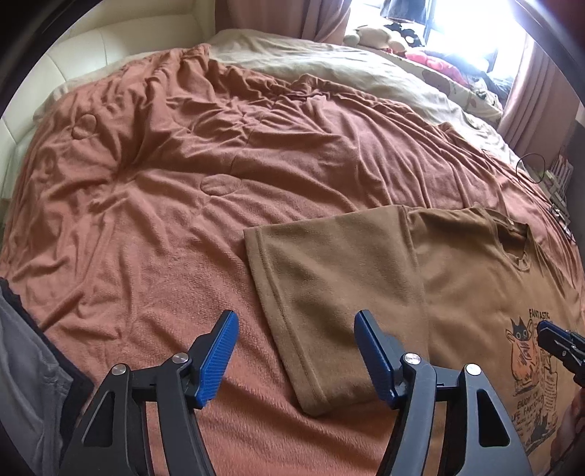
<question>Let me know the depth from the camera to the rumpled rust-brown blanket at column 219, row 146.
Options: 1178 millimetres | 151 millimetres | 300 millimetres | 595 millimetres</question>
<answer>300 millimetres</answer>
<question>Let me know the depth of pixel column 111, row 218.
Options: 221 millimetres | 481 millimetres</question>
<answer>221 millimetres</answer>
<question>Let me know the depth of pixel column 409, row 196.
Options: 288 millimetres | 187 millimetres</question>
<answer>288 millimetres</answer>
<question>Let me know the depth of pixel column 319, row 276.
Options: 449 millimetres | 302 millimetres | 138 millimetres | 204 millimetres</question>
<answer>204 millimetres</answer>
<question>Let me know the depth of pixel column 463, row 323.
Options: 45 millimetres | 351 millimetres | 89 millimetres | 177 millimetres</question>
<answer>177 millimetres</answer>
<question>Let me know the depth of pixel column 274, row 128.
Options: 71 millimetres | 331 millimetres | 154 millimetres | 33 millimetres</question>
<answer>331 millimetres</answer>
